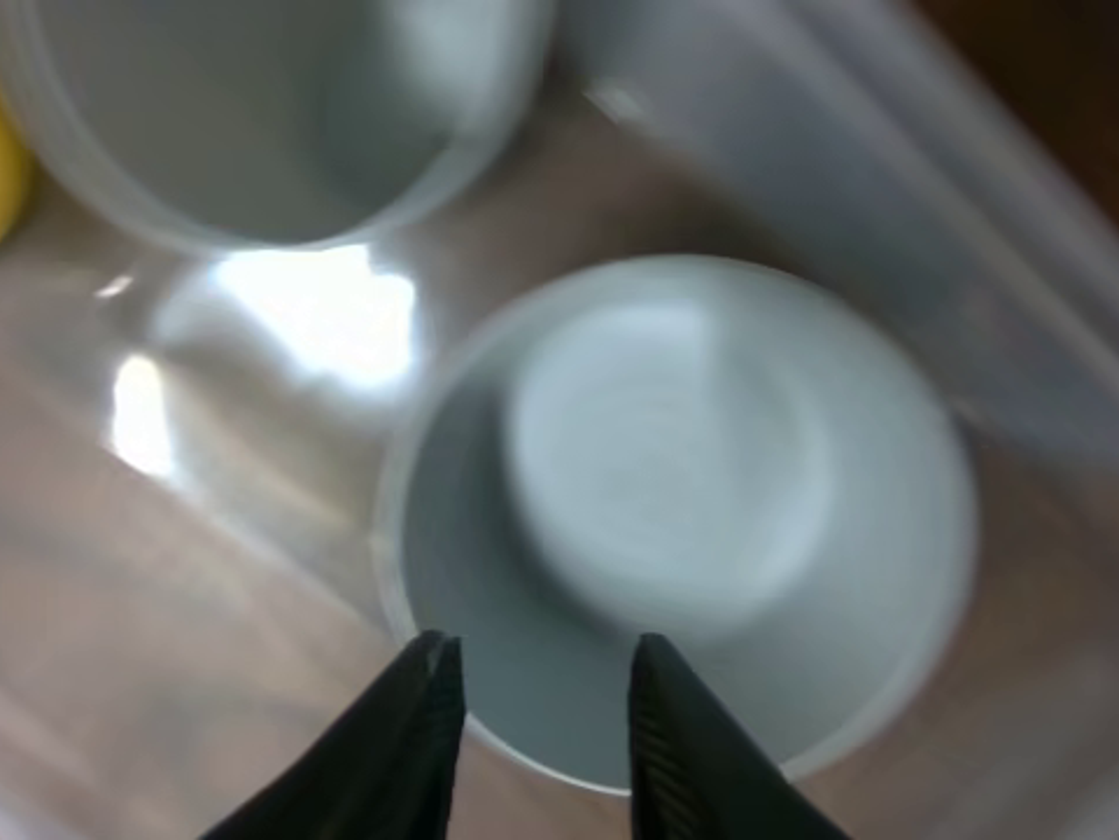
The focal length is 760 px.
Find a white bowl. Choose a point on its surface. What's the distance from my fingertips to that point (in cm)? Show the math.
Where the fingertips would meet: at (534, 695), depth ≈ 9.5 cm
White bowl: at (250, 124), depth ≈ 19.3 cm
Forward = object depth − fingertip depth = 19.3 − 9.5 = 9.8 cm
Right of the fingertips ≈ -7.3 cm
Down from the fingertips ≈ -11.0 cm
Total distance = √(forward² + right² + down²) = √(9.8² + (-7.3)² + (-11.0)²) = 16.4 cm
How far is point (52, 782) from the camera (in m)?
0.242
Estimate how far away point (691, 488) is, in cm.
21.4
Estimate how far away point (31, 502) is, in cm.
21.9
